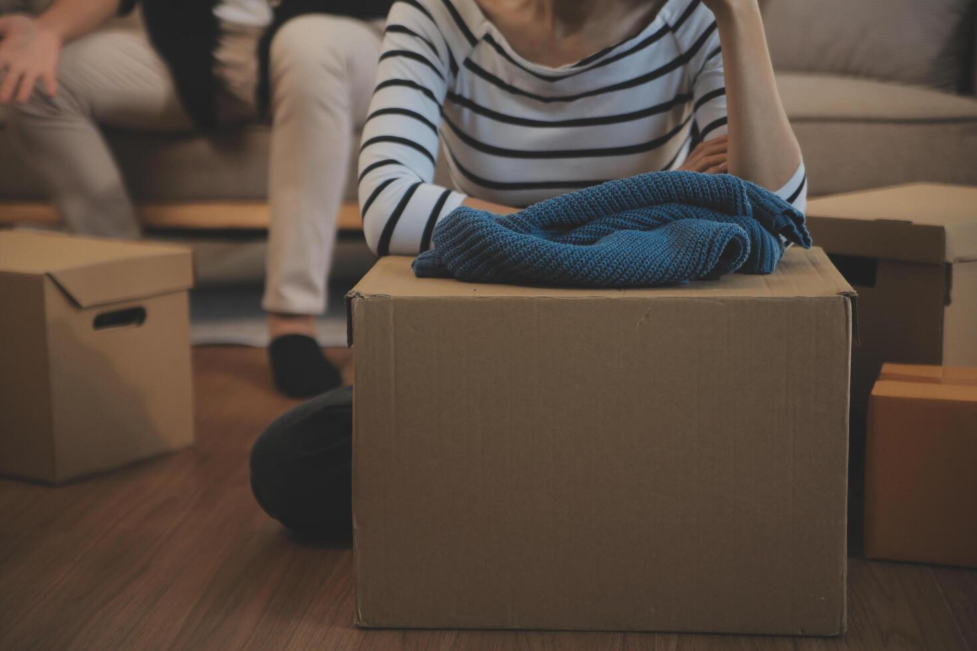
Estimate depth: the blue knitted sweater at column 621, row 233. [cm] Approx. 159.8 cm
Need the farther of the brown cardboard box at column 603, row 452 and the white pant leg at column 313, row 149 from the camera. The white pant leg
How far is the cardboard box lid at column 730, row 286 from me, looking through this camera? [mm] Approx. 1577 mm
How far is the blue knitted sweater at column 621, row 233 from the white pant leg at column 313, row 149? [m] Approx. 1.072 m
